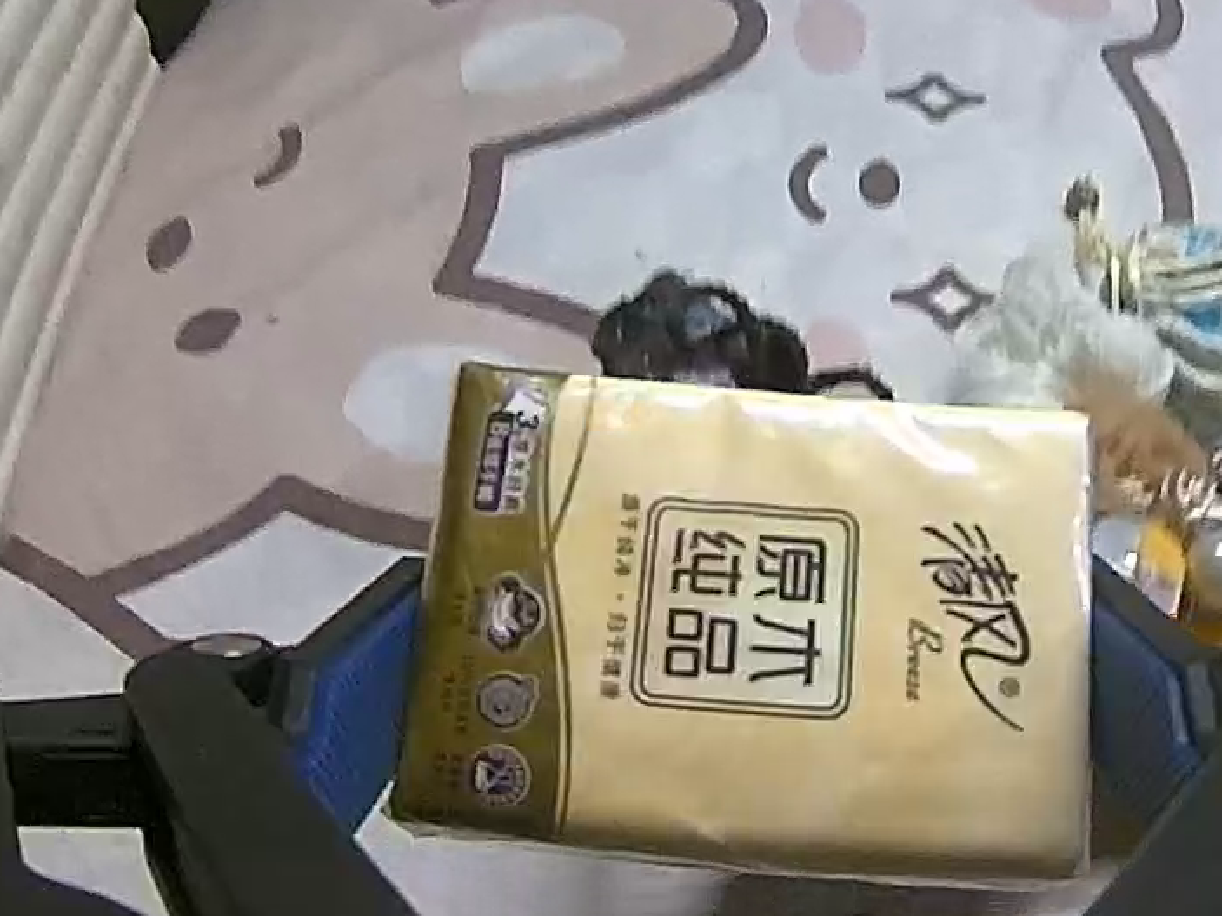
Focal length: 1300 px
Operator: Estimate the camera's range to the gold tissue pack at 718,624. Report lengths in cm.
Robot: Along the camera's viewing axis, the gold tissue pack at 718,624 is 13.0 centimeters out.
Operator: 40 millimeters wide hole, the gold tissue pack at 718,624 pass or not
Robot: no
